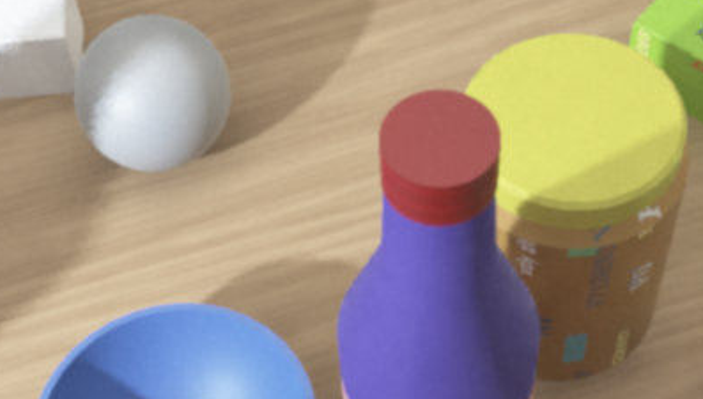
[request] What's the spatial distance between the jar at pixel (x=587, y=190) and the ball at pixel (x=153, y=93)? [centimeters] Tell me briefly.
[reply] ~19.7 centimeters
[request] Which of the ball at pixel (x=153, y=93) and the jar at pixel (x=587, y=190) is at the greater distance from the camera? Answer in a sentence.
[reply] The ball sits farther back.
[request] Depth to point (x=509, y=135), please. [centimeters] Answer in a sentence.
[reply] It's 50.1 centimeters away.
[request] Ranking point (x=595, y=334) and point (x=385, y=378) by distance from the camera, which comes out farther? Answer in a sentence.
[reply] The more distant is point (x=595, y=334).
